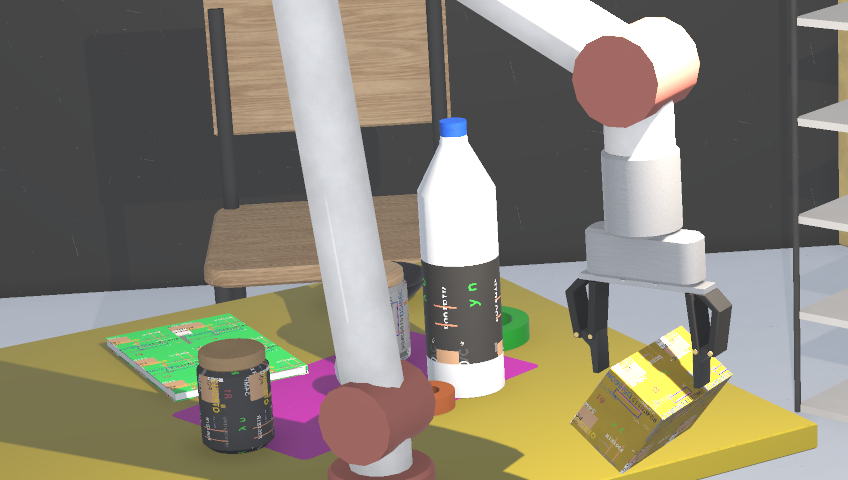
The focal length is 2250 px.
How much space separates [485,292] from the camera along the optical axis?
98.90 inches

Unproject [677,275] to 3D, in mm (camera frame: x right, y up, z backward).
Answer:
(227, -32, -2010)

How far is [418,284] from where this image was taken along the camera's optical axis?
9.386 ft

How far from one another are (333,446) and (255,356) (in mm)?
200

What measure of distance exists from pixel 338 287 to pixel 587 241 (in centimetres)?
27.2

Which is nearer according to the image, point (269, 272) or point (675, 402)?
point (675, 402)

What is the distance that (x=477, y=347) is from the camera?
2.523m

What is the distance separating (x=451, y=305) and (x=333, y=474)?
33.2 centimetres

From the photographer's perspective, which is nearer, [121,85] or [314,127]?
[314,127]

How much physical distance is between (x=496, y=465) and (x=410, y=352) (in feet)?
1.195

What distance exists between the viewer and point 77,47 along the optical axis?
499.1cm

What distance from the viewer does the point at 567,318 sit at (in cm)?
279.4

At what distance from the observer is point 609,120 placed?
6.480ft

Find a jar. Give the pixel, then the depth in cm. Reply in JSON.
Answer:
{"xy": [235, 396], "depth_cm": 238.5}

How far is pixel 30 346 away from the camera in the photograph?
110.43 inches

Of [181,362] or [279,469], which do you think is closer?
[279,469]

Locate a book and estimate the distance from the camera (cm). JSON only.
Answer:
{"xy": [180, 346], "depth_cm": 273.7}

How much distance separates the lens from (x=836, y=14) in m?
3.970

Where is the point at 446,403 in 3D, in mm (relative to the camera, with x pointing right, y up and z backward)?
(25, -181, -2492)
